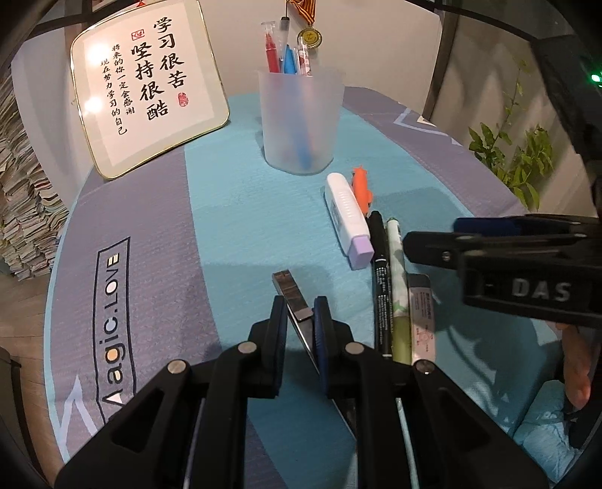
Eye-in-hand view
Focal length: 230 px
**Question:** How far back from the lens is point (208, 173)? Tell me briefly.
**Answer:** The depth at point (208, 173) is 21.0 cm.

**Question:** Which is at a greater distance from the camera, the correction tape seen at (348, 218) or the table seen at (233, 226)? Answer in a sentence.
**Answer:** Between the correction tape seen at (348, 218) and the table seen at (233, 226), the object deeper in the scene is the table.

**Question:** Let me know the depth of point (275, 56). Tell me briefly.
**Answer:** The distance between the lens and point (275, 56) is 15.4 cm.

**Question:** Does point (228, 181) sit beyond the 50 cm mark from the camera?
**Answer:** no

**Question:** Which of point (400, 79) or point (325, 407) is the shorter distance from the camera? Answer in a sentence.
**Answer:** The nearer to the camera, of point (400, 79) and point (325, 407), is point (325, 407).

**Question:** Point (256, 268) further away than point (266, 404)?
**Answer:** yes

